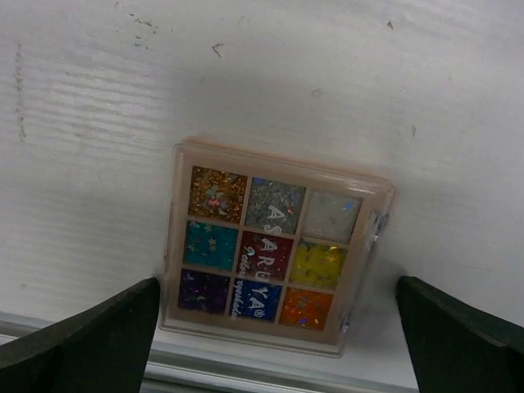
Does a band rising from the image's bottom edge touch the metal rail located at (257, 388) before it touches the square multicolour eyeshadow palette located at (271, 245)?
yes
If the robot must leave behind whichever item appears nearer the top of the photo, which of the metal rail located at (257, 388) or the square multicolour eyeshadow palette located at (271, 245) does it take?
the metal rail
